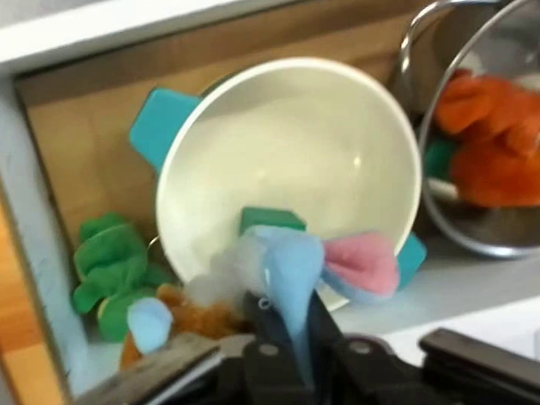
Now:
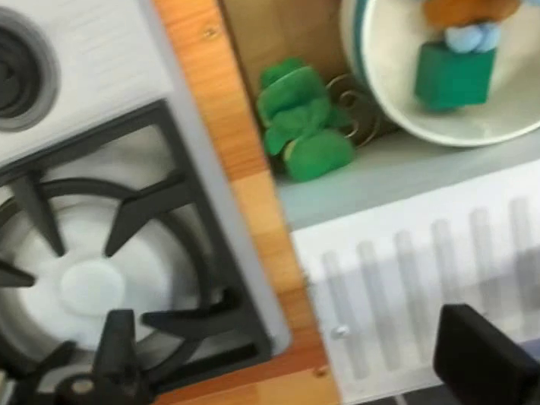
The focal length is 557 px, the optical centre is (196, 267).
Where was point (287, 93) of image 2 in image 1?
[103, 250]
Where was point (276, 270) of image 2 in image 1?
out of view
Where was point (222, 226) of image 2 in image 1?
out of view
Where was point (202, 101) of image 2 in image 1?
out of view
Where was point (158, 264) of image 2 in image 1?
out of view
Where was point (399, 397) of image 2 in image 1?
out of view
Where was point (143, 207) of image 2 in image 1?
out of view
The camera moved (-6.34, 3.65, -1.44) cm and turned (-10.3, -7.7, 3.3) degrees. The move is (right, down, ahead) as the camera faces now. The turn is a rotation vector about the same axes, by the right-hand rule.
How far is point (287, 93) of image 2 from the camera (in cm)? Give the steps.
Match in image 1: (103, 250)
Lens distortion: small
With the camera's turn undone = (103, 250) rotated by (10.3, 7.7, -3.3) degrees = (174, 152)
Shift in x = 174 - 287 = -113 px
Pixels from centre = 174 - 196 = -22 px
Depth = (focal length * move right - pixels from centre * move ahead) / shift = (557 * (-6.34) - (-22) * (-1.44)) / (-113) = (-3531.38 - 31.68) / (-113) = -3563.06 / (-113) = 31.5 cm
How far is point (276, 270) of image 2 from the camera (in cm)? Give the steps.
Match in image 1: out of view, so can't triangulate
Depth ~ 27.7 cm
